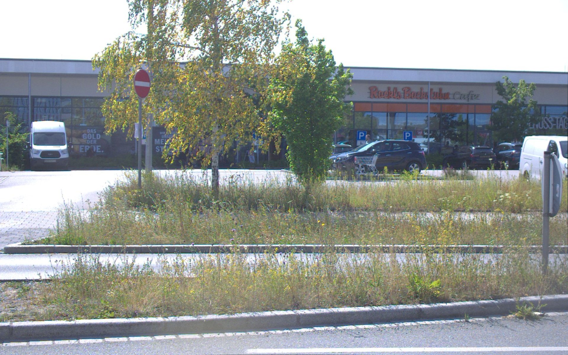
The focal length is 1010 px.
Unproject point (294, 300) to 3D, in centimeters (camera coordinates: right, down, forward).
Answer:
(10, 103, 830)

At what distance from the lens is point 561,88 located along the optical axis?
73175 millimetres

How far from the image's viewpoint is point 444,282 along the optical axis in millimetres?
9121

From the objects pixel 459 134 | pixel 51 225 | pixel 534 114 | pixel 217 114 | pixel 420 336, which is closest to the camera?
pixel 420 336

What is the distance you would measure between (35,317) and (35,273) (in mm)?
3657

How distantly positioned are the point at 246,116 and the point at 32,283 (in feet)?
39.2

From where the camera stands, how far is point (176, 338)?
24.6 feet

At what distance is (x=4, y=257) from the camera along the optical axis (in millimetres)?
13109

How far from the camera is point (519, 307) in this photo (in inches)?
337

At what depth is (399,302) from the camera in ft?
27.7

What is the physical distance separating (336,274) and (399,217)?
23.6ft

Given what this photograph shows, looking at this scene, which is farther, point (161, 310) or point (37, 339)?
point (161, 310)

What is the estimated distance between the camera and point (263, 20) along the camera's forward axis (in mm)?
21840

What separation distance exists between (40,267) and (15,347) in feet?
16.2

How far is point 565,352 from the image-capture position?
24.0 ft

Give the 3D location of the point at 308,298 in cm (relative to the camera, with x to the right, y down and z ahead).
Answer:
(22, 102, 840)

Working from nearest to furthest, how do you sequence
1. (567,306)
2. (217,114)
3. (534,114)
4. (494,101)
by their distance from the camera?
1. (567,306)
2. (217,114)
3. (534,114)
4. (494,101)

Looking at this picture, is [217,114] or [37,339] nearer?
[37,339]

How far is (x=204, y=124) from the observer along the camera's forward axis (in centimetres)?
2162

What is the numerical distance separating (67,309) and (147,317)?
74 centimetres

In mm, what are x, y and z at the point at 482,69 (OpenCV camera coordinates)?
(13196, -6866, 66860)

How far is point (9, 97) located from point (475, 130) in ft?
112
